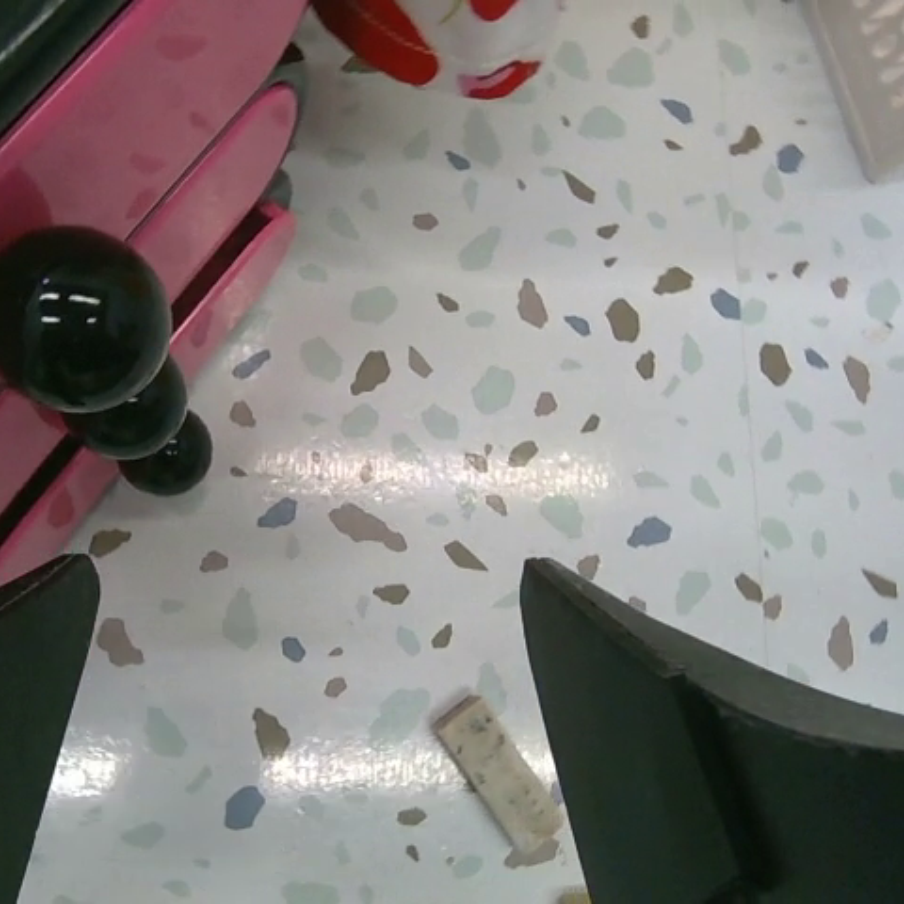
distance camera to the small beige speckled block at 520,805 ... 10 inches
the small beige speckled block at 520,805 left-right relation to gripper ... right
